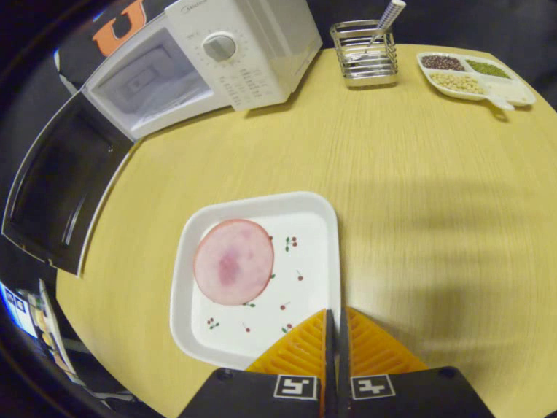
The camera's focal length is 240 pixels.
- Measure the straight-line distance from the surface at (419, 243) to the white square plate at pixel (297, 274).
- I'd say 9.3 cm.
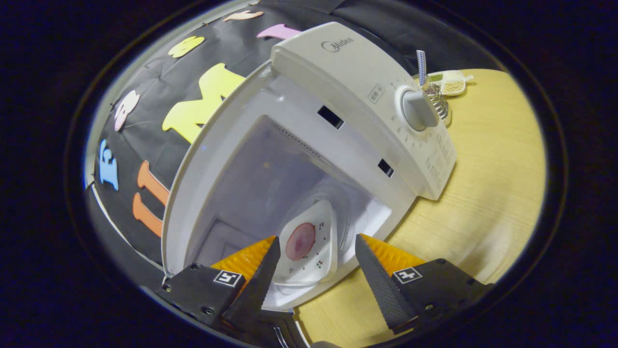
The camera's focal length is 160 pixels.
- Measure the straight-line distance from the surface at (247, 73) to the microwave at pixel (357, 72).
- I'd say 53.4 cm.
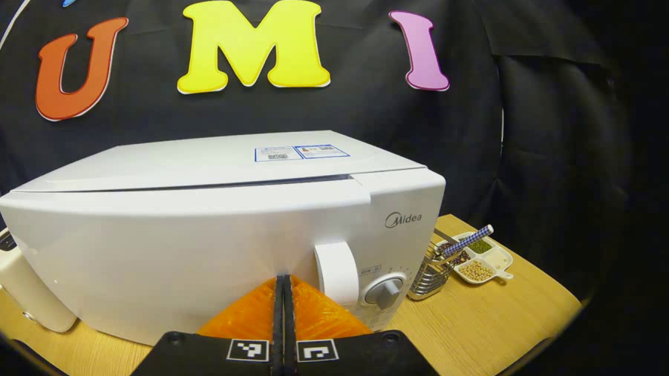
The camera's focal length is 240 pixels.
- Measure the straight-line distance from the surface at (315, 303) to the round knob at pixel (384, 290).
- I'd say 9.1 cm.
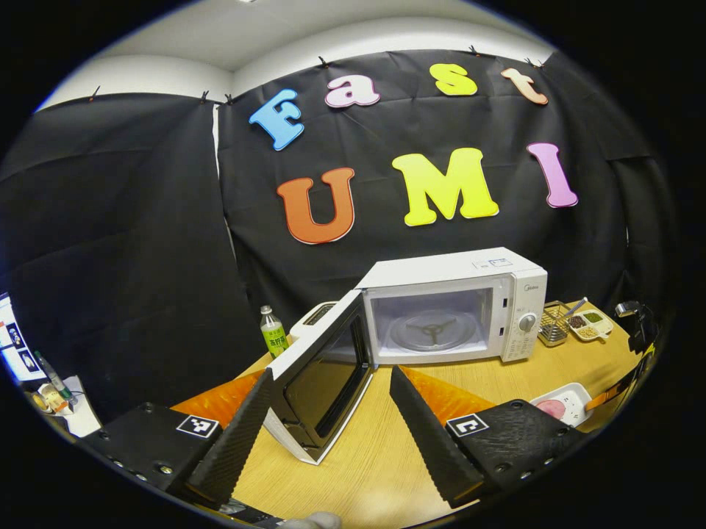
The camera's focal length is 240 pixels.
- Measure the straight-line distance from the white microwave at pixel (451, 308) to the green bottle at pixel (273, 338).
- I'd say 49.1 cm.
